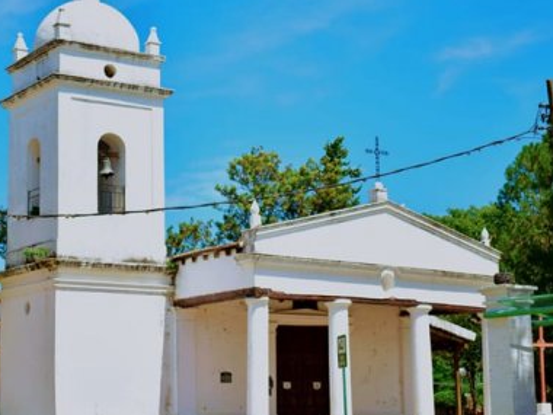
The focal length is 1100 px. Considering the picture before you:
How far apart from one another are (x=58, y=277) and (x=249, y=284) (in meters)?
4.76

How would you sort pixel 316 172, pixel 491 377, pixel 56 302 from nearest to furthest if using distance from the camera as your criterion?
pixel 491 377
pixel 56 302
pixel 316 172

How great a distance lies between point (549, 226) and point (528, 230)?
8888mm

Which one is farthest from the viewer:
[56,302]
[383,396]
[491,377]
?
[383,396]

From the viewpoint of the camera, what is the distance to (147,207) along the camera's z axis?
1158 inches

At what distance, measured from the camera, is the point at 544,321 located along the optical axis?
17792 mm

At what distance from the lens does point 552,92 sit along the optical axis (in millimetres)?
20126

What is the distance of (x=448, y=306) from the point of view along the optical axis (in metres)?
30.9

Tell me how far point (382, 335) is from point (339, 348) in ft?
38.1

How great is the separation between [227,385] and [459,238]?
304 inches

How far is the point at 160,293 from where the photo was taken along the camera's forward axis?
29033 mm

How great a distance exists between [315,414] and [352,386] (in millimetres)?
1404

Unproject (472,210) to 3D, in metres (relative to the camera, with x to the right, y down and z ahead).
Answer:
(9.81, 0.15, 55.84)

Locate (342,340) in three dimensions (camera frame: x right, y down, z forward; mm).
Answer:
(1292, 2587, 21594)

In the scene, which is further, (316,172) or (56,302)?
(316,172)

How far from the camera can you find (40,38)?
30.1m

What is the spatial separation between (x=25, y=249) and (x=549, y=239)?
66.7ft

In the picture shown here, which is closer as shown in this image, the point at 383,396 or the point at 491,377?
the point at 491,377

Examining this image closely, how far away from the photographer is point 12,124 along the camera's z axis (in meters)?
30.4

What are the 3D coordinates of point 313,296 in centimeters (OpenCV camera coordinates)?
(94, 226, 2809)

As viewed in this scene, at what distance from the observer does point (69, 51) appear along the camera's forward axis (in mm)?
28609

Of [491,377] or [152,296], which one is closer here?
[491,377]

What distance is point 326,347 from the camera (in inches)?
1264
